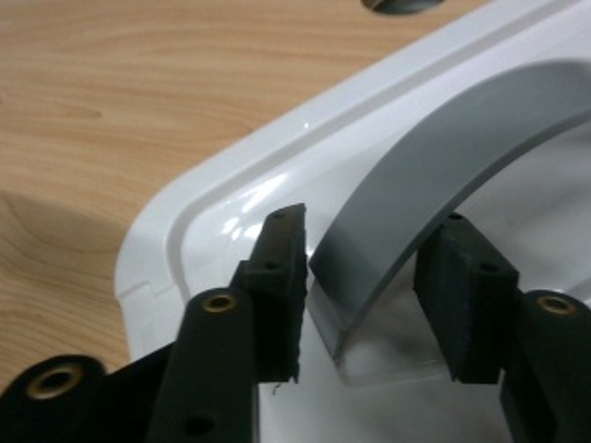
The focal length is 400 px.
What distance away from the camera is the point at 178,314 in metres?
0.132

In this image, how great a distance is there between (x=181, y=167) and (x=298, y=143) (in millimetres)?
59

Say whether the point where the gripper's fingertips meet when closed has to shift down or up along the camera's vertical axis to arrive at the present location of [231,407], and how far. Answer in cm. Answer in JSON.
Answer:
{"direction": "down", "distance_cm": 1.7}

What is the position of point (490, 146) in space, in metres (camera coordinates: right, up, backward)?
(0.040, 0.015, -0.080)

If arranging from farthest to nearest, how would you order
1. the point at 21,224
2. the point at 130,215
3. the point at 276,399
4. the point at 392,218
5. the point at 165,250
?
the point at 21,224 → the point at 130,215 → the point at 165,250 → the point at 276,399 → the point at 392,218

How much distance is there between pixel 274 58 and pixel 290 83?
24 mm

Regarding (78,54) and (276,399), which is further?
(78,54)

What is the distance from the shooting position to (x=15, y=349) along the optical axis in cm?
15.9

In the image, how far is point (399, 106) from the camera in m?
0.153

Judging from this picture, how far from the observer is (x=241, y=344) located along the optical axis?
6.2 centimetres

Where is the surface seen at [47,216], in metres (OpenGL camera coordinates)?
(-0.114, 0.002, -0.193)

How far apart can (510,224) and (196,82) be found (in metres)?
0.164

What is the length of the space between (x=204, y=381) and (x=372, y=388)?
69 mm

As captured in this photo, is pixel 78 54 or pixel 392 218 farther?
pixel 78 54

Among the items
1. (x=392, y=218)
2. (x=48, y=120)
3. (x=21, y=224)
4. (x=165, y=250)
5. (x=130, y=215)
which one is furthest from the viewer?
(x=48, y=120)

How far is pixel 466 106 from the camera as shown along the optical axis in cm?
8.9

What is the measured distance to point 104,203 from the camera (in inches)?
7.26

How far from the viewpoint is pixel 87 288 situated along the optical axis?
0.162 meters

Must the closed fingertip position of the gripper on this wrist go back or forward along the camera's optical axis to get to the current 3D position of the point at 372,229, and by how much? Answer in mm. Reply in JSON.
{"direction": "back", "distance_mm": 19}

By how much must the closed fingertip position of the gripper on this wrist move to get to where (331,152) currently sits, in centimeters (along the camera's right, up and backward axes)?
(-0.3, 3.2, -3.8)

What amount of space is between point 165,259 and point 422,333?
0.290ft

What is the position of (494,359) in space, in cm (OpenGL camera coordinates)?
(3.7, -2.6, -7.2)

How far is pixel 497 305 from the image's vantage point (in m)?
0.069

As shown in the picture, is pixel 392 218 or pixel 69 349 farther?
pixel 69 349

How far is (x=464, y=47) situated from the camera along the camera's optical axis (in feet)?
0.491

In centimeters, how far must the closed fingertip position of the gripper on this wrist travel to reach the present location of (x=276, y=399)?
5.1
